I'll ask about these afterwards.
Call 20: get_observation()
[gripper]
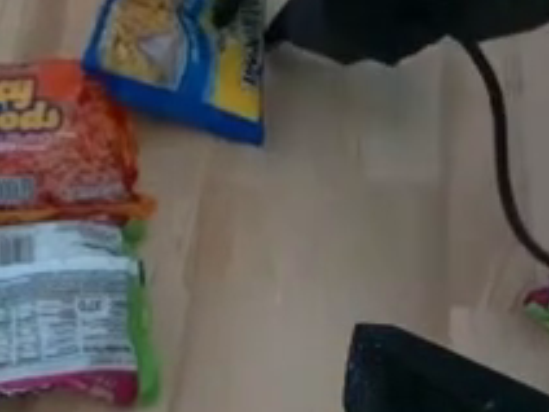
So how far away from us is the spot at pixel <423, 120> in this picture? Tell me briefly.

561 mm, roughly.

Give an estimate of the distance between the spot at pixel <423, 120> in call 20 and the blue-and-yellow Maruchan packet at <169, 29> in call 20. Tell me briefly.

Around 169 mm, point to point.

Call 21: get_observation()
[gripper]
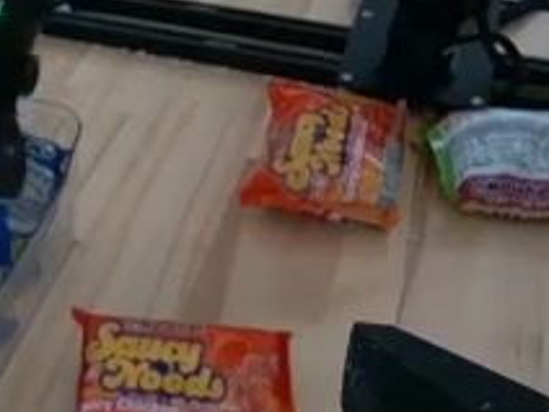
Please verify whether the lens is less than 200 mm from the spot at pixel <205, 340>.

nope

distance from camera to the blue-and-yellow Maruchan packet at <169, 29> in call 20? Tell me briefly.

Depth: 524 mm.

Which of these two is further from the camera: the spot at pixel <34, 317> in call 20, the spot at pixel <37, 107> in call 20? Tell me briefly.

The farther one is the spot at pixel <37, 107> in call 20.

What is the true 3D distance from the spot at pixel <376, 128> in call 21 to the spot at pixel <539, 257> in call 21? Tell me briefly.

Approximately 153 mm.

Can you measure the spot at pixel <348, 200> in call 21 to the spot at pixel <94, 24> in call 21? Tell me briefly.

~348 mm

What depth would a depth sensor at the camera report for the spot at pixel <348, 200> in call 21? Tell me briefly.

658 mm, roughly.

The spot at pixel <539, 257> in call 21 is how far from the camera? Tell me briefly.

Estimated at 675 mm.

